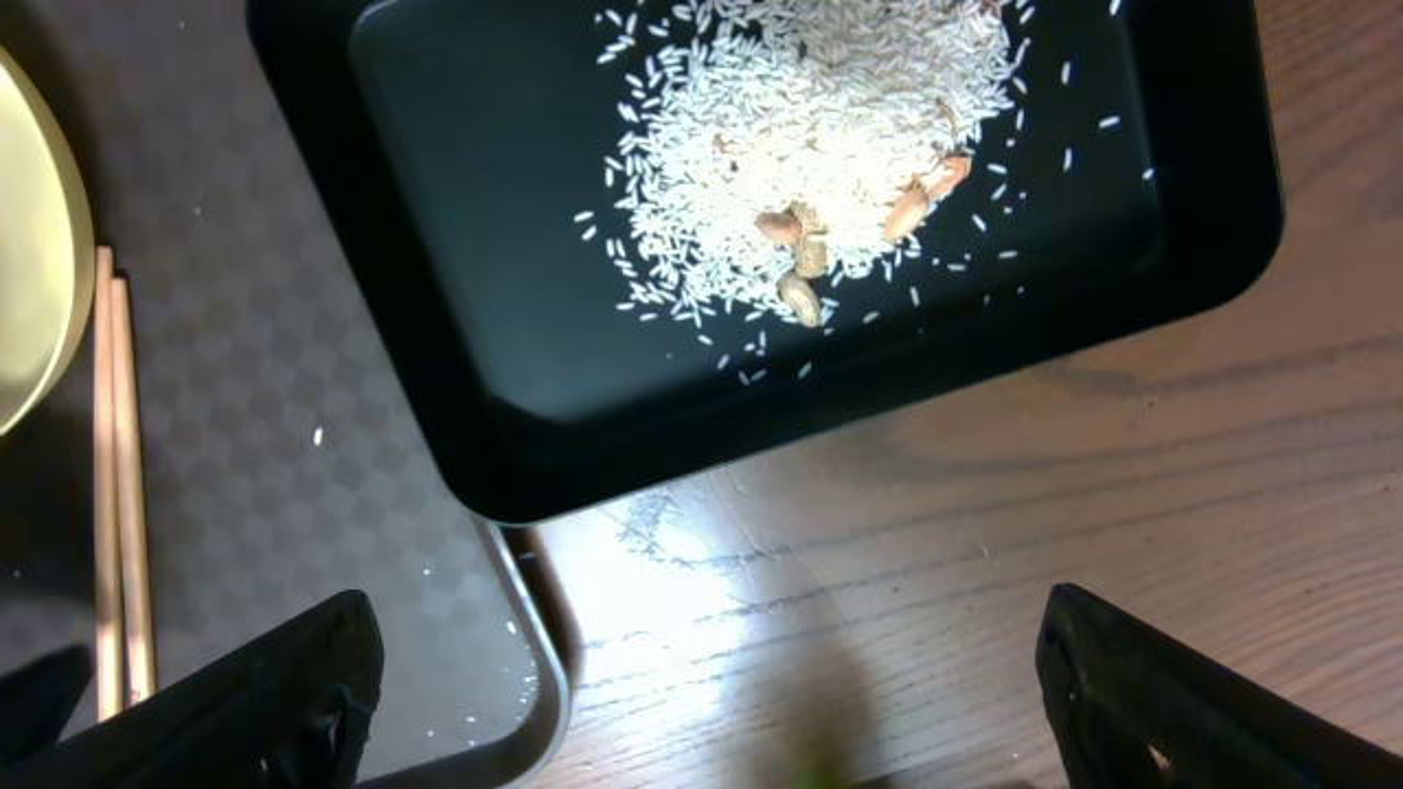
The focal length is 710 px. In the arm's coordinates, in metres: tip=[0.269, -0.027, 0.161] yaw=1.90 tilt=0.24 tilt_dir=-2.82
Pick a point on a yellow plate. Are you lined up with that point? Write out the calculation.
Yellow plate: pixel (47, 218)
Where the gripper would land: (696, 399)
Gap right in the picture ≈ -0.224 m
Gap up in the picture ≈ 0.064 m
Picture right, in the arm's axes = (cos(yaw), sin(yaw)) = (cos(1.90), sin(1.90)) = (-0.323, 0.946)
Picture up, in the arm's axes = (-sin(yaw), cos(yaw)) = (-0.946, -0.323)
Move = gap right × picture right + gap up × picture up = -0.224 × (-0.323, 0.946) + 0.064 × (-0.946, -0.323) = (0.012, -0.233) m
Target = tip + move = (0.269, -0.027) + (0.012, -0.233) = (0.281, -0.260) m
Distance to move = √(0.012² + (-0.233)²) = 0.233 m
Lined up (within 0.02 m)? 0.233 ≥ 0.02, so no
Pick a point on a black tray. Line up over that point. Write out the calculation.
Black tray: pixel (446, 95)
Where the gripper would land: (696, 399)
Gap right in the picture ≈ -0.086 m
Gap up in the picture ≈ 0.105 m
Picture right, in the arm's axes = (cos(yaw), sin(yaw)) = (cos(1.90), sin(1.90)) = (-0.323, 0.946)
Picture up, in the arm's axes = (-sin(yaw), cos(yaw)) = (-0.946, -0.323)
Move = gap right × picture right + gap up × picture up = -0.086 × (-0.323, 0.946) + 0.105 × (-0.946, -0.323) = (-0.072, -0.115) m
Target = tip + move = (0.269, -0.027) + (-0.072, -0.115) = (0.197, -0.142) m
Distance to move = √((-0.072)² + (-0.115)²) = 0.136 m
Lined up before moving (within 0.02 m)? 0.136 ≥ 0.02, so no
